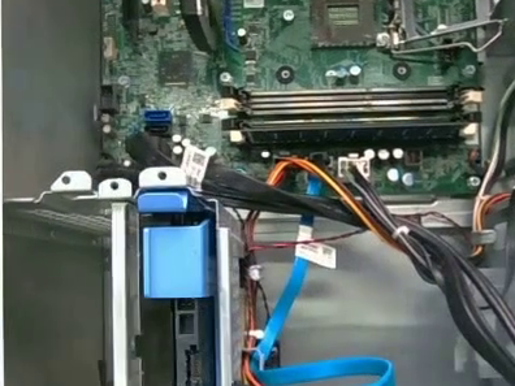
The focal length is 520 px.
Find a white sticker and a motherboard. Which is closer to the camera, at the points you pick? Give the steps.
White sticker: pixel (321, 255), depth ≈ 28.7 cm
Motherboard: pixel (255, 53), depth ≈ 33.4 cm
Compare the depths: 28.7 < 33.4
Closer: white sticker
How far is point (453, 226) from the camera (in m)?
0.33
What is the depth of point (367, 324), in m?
0.35
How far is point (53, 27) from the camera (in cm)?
26.5
